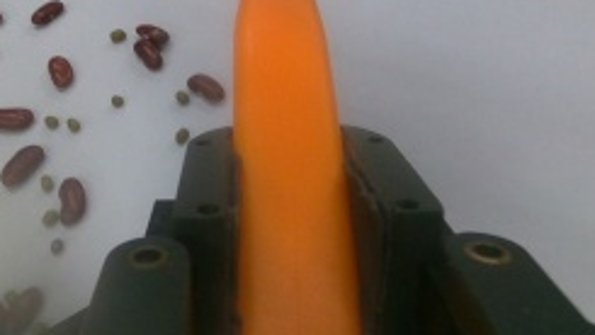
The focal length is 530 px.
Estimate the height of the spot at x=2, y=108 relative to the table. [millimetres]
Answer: Its height is 0mm.
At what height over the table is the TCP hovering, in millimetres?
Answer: The drop is 58mm.
